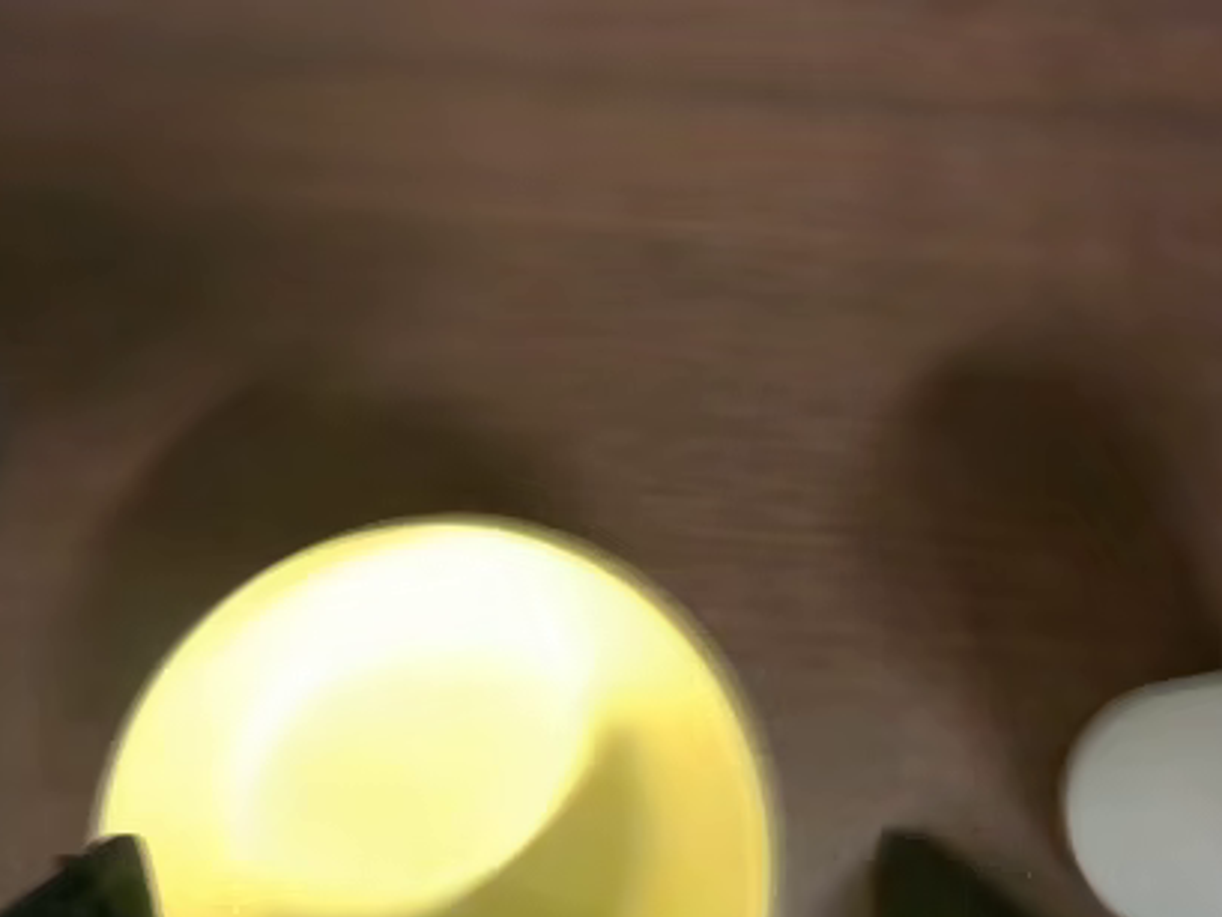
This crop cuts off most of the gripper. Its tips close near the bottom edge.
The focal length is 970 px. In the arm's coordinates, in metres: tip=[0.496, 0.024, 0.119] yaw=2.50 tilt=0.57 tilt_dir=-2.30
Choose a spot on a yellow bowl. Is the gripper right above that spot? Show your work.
Yellow bowl: pixel (461, 864)
Where the gripper would land: (460, 768)
Error right in the picture ≈ 0.001 m
Error up in the picture ≈ -0.021 m
Picture right, in the arm's axes = (cos(yaw), sin(yaw)) = (cos(2.50), sin(2.50)) = (-0.801, 0.598)
Picture up, in the arm's axes = (-sin(yaw), cos(yaw)) = (-0.598, -0.801)
Move = error right · picture right + error up · picture up = 0.001 · (-0.801, 0.598) + (-0.021) · (-0.598, -0.801) = (0.012, 0.017) m
New position = tip + move = (0.496, 0.024) + (0.012, 0.017) = (0.508, 0.041) m
Length of the move = √(0.012² + 0.017²) = 0.021 m
Lined up (within 0.02 m)? 0.021 ≥ 0.02, so no
